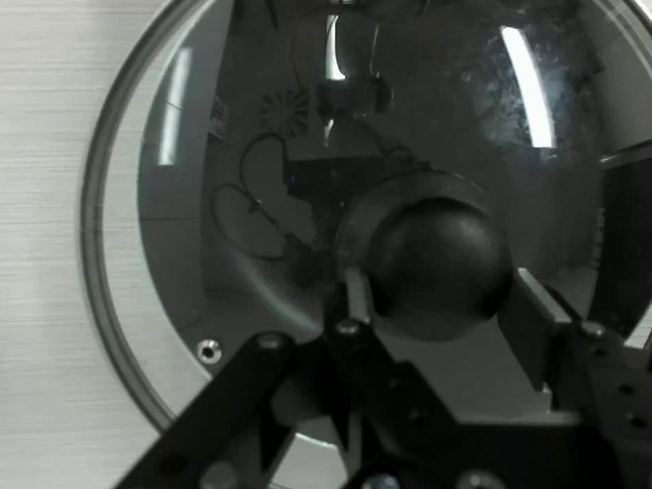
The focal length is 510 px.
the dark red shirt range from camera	dark red shirt not visible
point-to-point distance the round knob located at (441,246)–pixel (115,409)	0.32 m
